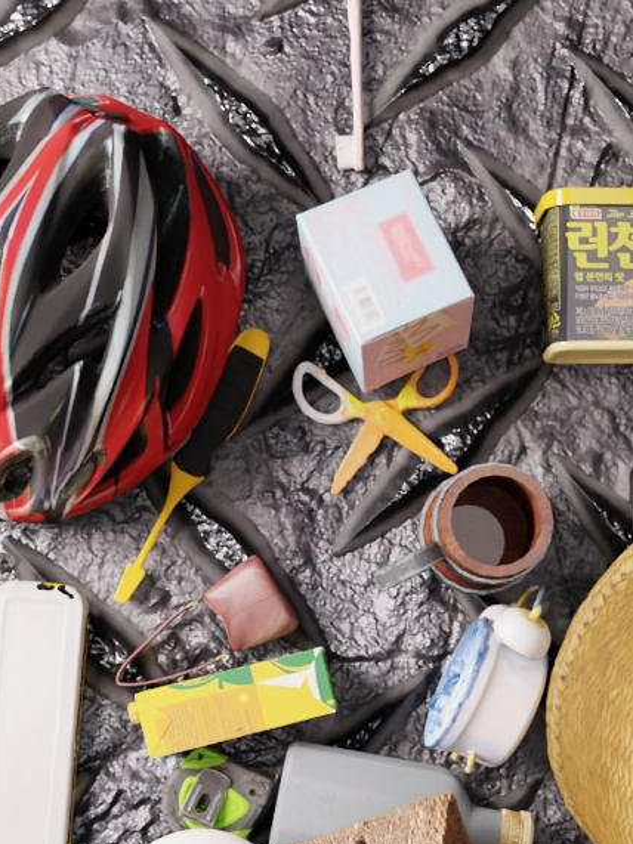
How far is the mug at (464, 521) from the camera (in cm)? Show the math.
Opposite edges: (376, 582), (545, 493)
Actual span ≈ 11.8 cm
Span in the image = √((545 − 376)² + (582 − 493)²) = 191 px
Focal length ≈ 1360 px
Depth = focal length × actual span ÷ span in the image = 1360 × 11.8 ÷ 191 = 84.0 cm
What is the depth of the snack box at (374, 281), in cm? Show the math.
Opposite edges: (347, 193), (426, 366)
Actual span ≈ 11.9 cm
Span in the image = √((426 − 347)² + (366 − 193)²) = 190 px
Depth = focal length × actual span ÷ span in the image = 1360 × 11.9 ÷ 190 = 85.2 cm
